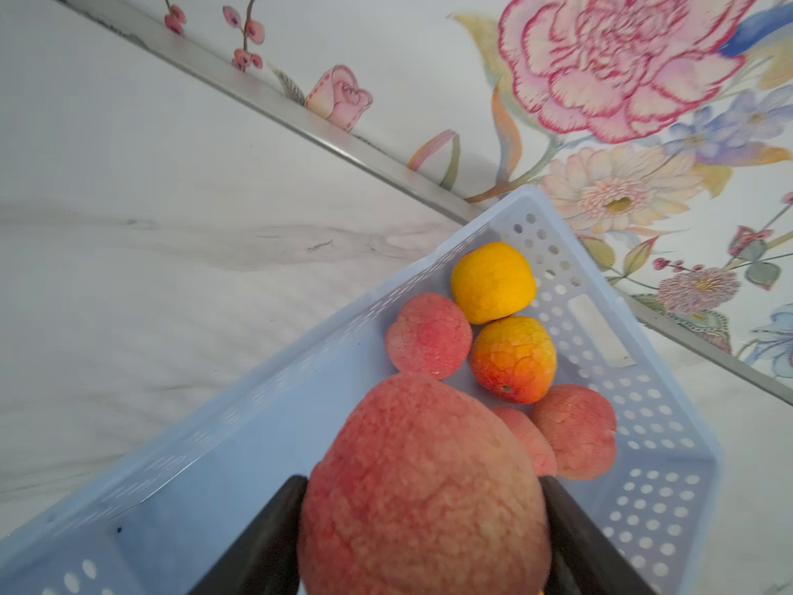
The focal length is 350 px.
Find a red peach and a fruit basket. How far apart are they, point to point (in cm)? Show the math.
Red peach: pixel (425, 518), depth ≈ 6.9 cm
Fruit basket: pixel (117, 551), depth ≈ 17.3 cm
Difference in the image plane ≈ 17.1 cm
Depth difference = 17.3 - 6.9 = 10.4 cm
Distance = sqrt(difference in the image plane^2 + depth difference^2) = sqrt(17.1^2 + 10.4^2) = 20.0 cm
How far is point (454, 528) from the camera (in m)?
0.07
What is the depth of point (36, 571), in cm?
13.7
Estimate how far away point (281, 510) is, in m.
0.08
